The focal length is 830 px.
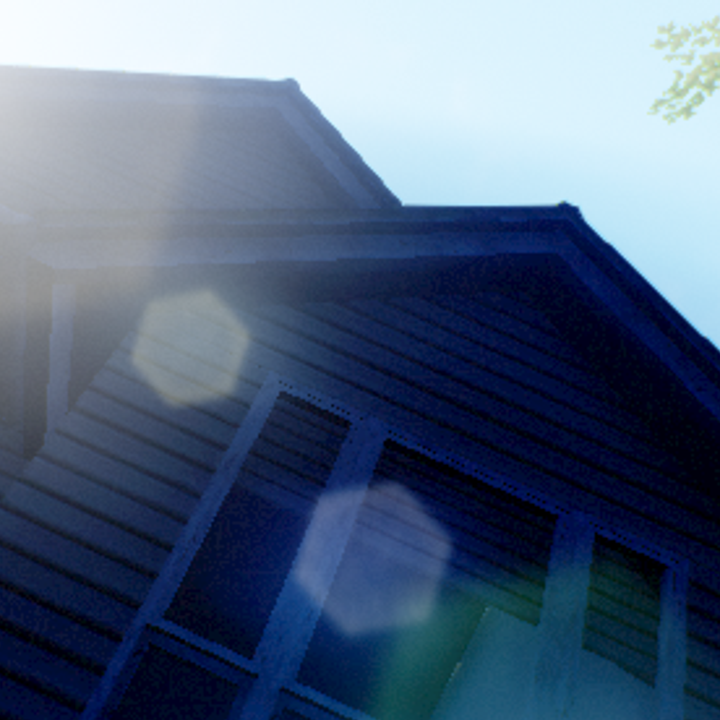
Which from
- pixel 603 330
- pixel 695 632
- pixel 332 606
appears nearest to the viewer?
pixel 695 632

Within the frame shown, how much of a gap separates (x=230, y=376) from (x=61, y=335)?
95 cm

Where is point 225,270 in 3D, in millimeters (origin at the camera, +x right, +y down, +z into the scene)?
(-726, -468, 4437)

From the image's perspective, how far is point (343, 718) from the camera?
347 centimetres

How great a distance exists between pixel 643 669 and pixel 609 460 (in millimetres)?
1552

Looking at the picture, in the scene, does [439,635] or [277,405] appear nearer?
[277,405]

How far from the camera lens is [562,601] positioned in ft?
13.9

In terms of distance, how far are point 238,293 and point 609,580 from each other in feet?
10.9

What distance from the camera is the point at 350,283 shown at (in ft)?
17.1

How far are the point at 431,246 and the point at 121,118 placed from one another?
4034 mm

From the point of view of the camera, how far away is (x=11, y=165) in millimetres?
6978

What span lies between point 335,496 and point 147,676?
948cm

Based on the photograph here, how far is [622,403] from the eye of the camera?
5491 mm

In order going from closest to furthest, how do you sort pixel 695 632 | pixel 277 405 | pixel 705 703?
pixel 705 703
pixel 695 632
pixel 277 405

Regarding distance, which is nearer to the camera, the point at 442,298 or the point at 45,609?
the point at 45,609

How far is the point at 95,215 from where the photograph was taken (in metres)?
4.20

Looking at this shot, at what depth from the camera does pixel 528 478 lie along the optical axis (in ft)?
15.6

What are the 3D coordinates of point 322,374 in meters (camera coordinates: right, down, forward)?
(-0.23, 0.09, 4.81)

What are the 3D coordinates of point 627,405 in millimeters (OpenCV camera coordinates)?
(1661, 308, 5485)

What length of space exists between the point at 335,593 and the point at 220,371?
8.22 m

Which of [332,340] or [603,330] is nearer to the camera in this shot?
[332,340]

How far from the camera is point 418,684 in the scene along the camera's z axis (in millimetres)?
12111

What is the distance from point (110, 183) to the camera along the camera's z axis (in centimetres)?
722
